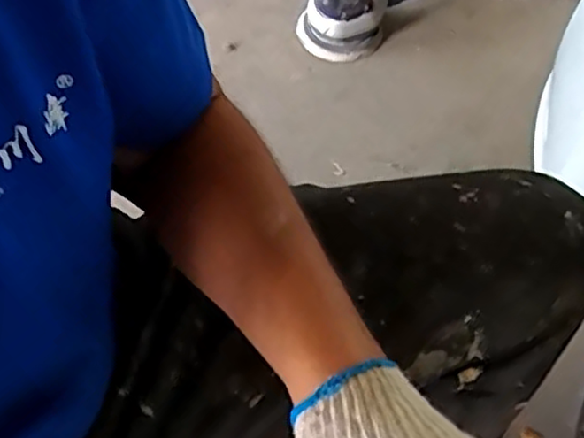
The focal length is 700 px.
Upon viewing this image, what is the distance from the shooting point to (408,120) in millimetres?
1102

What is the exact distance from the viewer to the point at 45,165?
0.30 metres

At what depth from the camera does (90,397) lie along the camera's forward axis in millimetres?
400

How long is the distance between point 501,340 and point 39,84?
34.0 centimetres

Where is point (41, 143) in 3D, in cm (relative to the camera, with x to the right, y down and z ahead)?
(-10.5, -3.2, 29.0)

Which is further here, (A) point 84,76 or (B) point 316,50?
(B) point 316,50

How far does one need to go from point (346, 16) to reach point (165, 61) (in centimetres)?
78.3

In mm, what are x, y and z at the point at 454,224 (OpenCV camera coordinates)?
(107, 3, 460)

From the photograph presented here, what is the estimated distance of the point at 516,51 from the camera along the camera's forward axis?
3.889 feet

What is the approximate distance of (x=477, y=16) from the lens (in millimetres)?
1213

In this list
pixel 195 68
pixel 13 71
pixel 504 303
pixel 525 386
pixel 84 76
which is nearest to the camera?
pixel 13 71

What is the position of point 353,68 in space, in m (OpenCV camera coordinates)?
(0.101, -0.247, 1.139)

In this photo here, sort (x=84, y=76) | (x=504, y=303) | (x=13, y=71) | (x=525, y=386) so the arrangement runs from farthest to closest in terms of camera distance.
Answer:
(x=525, y=386) → (x=504, y=303) → (x=84, y=76) → (x=13, y=71)

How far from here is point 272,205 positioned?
1.157 ft

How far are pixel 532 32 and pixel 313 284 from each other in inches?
40.32

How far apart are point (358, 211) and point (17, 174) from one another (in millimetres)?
255

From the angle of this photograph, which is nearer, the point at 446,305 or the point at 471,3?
the point at 446,305

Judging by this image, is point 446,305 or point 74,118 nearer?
point 74,118

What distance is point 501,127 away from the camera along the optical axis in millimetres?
1131

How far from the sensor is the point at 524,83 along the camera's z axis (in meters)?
1.17

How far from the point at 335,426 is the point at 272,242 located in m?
0.10

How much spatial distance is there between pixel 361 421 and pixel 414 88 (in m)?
0.94

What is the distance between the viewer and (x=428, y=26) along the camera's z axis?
1207 mm
